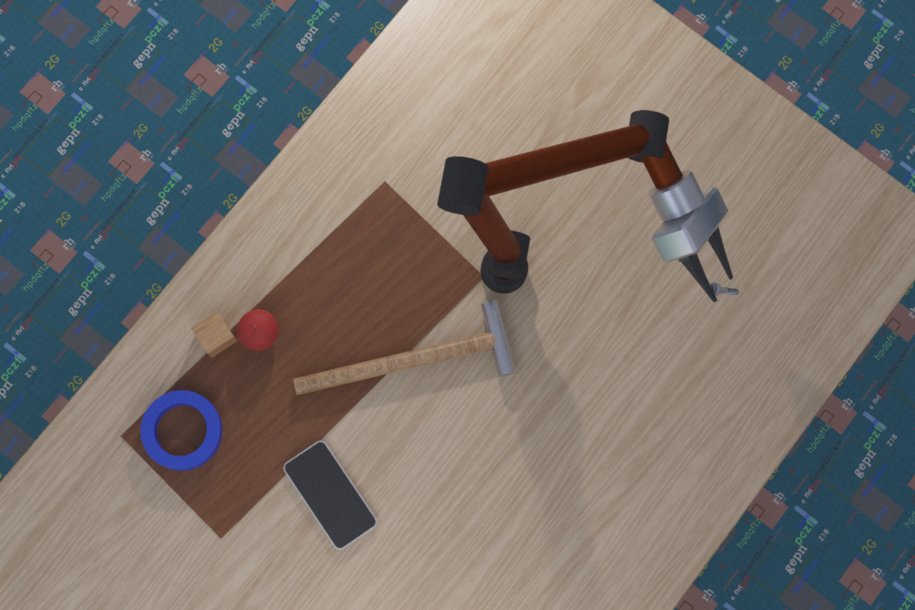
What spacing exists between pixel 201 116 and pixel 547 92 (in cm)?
93.1

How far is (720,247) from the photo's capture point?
2005mm

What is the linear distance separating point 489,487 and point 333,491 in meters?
0.226

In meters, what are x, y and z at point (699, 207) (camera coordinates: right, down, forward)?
(0.331, -0.133, 1.940)

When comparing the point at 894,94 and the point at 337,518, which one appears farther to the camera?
the point at 894,94

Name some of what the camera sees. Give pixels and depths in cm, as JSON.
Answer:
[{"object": "phone", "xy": [330, 495], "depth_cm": 204.7}]

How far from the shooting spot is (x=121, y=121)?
284.0cm

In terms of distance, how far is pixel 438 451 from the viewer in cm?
207.4

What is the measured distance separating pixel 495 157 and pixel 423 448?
45.5 cm

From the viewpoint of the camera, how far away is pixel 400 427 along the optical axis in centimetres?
207.9

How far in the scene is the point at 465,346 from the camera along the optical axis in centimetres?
207.7

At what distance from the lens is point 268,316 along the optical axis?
6.748ft

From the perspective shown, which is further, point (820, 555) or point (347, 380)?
point (820, 555)

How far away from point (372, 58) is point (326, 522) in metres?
0.709

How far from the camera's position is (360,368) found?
2.066 m

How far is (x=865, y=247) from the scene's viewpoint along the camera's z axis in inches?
84.72

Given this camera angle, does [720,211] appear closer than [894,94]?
Yes

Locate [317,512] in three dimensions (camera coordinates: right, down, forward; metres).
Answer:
(-0.202, 0.299, 2.042)
